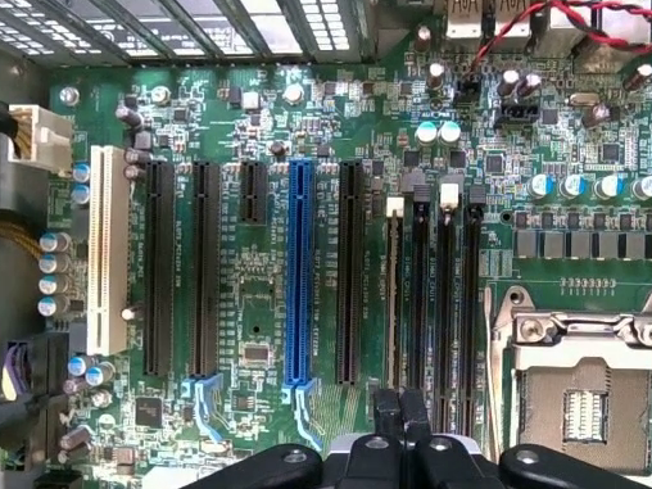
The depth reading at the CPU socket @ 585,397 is 7.5 inches.
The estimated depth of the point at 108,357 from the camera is 8.8 inches.
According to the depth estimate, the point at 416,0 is 7.3 inches from the camera.
